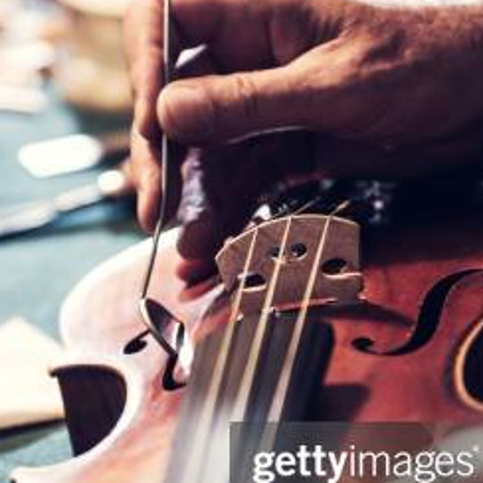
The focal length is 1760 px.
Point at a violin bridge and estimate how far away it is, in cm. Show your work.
Position in the image: (293, 262)
Opposite edges: (218, 270), (359, 256)
Size in pixels = √((359 - 218)² + (270 - 256)²) = 142 px
Physical size ≈ 4.0 cm
Depth = focal length × physical size / size in pixels = 1760 × 4.0 / 142 = 49.6 cm
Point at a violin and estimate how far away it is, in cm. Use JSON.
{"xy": [268, 355], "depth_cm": 44.3}
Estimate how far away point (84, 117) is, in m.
0.83
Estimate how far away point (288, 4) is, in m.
0.54
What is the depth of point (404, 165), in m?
0.56
